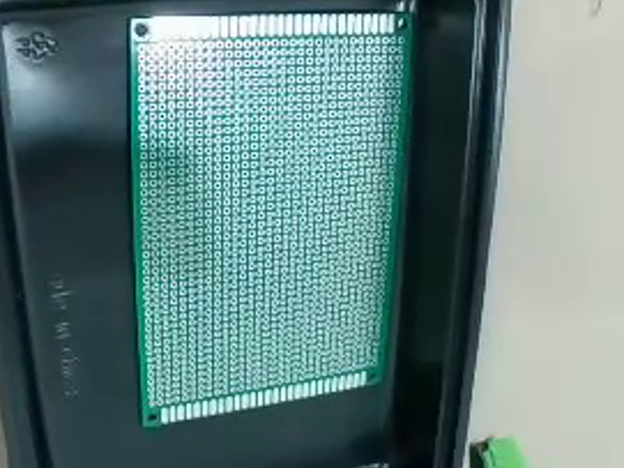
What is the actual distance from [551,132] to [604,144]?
0.087ft

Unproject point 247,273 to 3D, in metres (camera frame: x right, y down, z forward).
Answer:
(-0.018, 0.011, 0.235)

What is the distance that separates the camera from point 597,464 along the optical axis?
0.345 m

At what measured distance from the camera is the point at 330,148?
231mm

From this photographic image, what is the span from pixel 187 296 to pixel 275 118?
0.055m

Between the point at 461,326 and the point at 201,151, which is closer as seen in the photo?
the point at 201,151

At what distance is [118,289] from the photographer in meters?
0.220

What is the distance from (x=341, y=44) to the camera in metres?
0.221

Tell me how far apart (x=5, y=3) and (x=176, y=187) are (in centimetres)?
7.2

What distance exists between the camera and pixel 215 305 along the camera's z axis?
0.234 meters

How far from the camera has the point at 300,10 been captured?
8.37 inches

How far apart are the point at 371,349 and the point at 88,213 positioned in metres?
0.103

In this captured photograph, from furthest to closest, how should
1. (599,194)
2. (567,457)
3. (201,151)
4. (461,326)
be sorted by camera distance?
(567,457), (599,194), (461,326), (201,151)

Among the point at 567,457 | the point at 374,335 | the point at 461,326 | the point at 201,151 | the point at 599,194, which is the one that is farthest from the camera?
the point at 567,457

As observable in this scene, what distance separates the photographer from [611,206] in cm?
28.8

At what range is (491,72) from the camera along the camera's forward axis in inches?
8.24

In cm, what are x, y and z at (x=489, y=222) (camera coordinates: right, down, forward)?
(4.9, -0.3, 22.5)

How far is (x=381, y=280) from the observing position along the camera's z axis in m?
0.255

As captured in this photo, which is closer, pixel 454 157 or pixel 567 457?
pixel 454 157

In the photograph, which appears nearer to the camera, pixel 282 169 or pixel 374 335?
pixel 282 169

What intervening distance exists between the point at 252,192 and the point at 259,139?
0.015 m

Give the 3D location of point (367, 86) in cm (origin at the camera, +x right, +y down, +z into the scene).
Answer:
(1.6, -4.1, 22.9)
